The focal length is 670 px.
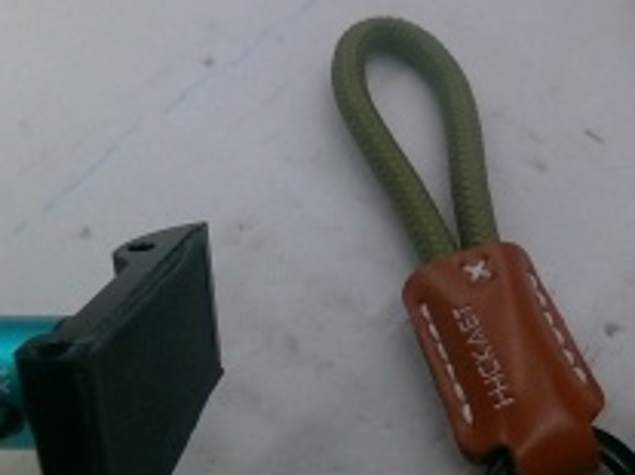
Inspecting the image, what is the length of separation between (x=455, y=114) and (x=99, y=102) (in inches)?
3.11

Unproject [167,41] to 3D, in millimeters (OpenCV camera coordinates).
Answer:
(-35, -46, 164)

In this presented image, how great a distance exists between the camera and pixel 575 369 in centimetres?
9.8

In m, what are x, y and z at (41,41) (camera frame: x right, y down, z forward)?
(-0.065, -0.047, 0.168)

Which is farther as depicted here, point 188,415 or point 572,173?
point 572,173

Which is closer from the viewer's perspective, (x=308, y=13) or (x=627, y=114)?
(x=627, y=114)

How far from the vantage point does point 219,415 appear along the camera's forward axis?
0.373 feet

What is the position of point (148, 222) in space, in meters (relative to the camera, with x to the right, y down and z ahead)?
(-0.033, -0.003, 0.137)

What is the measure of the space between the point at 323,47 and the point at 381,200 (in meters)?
0.046

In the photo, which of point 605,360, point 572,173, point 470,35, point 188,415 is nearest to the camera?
point 188,415

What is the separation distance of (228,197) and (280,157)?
0.014 m

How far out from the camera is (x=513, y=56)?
151mm

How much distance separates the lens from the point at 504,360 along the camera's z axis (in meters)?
0.099

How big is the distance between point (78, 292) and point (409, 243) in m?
0.063

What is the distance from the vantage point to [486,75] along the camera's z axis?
149 millimetres

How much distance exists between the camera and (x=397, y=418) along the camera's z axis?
0.110m

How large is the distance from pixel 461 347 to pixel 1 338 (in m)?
0.062

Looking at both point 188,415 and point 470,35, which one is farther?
point 470,35

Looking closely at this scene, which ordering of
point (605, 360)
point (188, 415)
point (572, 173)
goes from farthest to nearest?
point (572, 173)
point (605, 360)
point (188, 415)

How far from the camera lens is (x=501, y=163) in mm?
135

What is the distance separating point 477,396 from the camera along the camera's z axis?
98mm

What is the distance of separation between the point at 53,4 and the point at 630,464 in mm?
166

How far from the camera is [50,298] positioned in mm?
130
